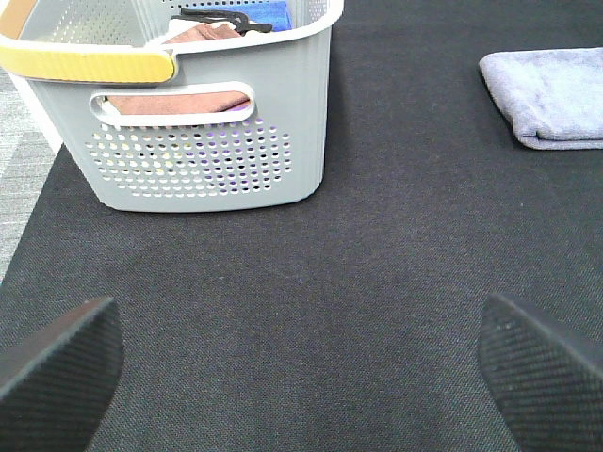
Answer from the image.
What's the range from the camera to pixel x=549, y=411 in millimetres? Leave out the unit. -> 90
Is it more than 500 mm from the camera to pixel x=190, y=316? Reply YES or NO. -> NO
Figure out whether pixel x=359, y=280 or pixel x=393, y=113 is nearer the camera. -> pixel x=359, y=280
